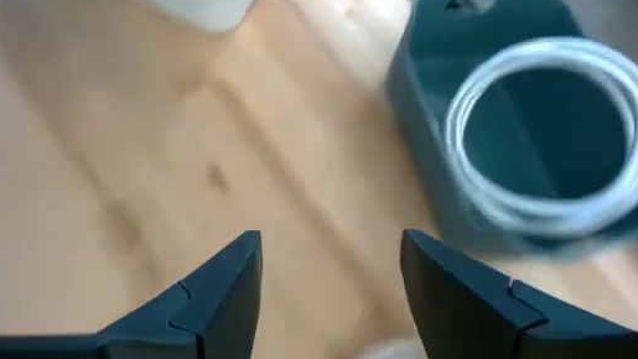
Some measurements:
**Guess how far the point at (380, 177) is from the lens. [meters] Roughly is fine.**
0.31 meters

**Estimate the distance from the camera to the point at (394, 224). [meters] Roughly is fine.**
0.30 meters

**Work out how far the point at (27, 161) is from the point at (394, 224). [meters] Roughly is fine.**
0.25 meters

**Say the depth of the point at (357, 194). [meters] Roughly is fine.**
0.30 meters

